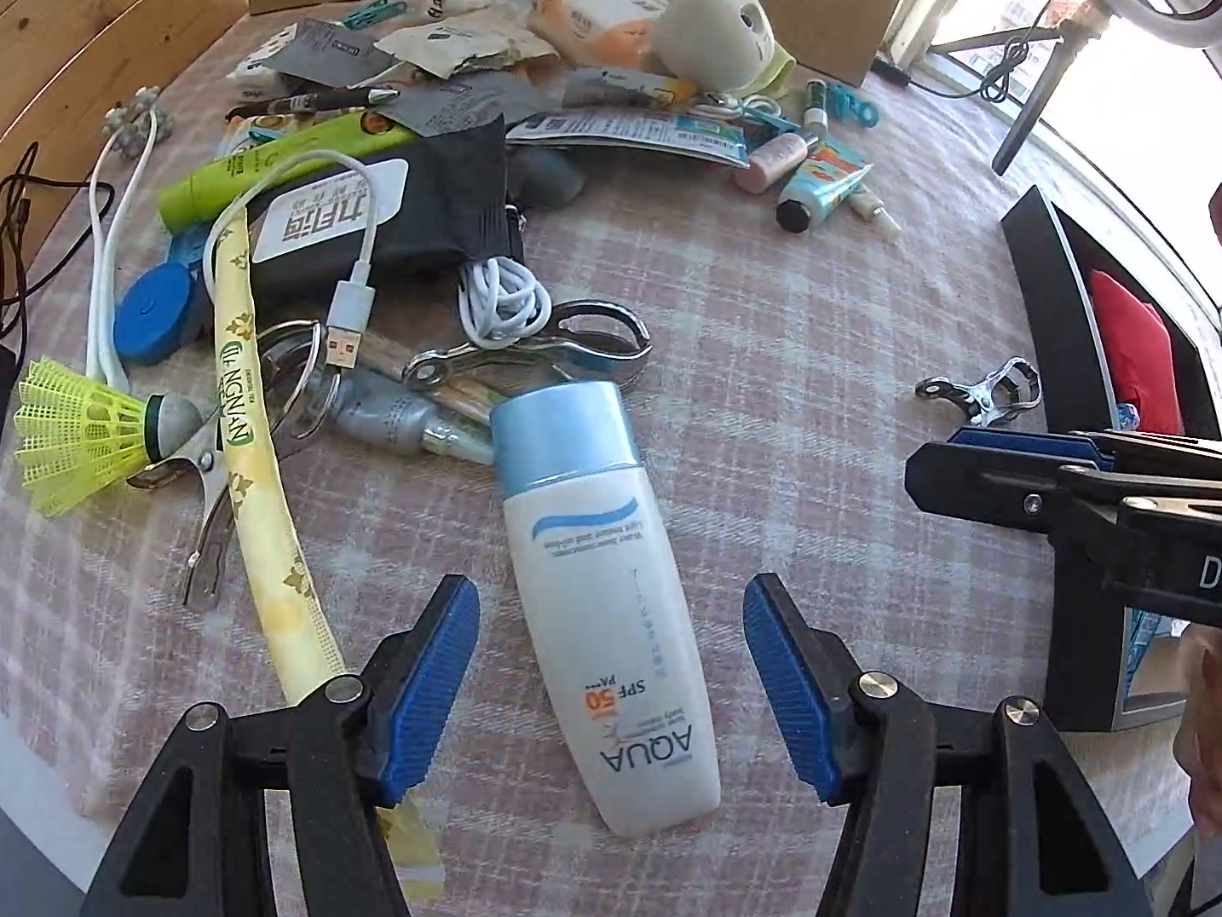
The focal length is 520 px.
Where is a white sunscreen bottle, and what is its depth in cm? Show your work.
Pixel: (596, 573)
Edges: (528, 629), (681, 586)
Span in the image = √((681 - 528)² + (629 - 586)²) = 159 px
True span ≈ 4.4 cm
Distance = focal length · true span / span in the image = 520 · 4.4 / 159 = 14.4 cm
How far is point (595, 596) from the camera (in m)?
0.134
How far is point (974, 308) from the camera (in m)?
0.240
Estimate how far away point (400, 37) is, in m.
0.207
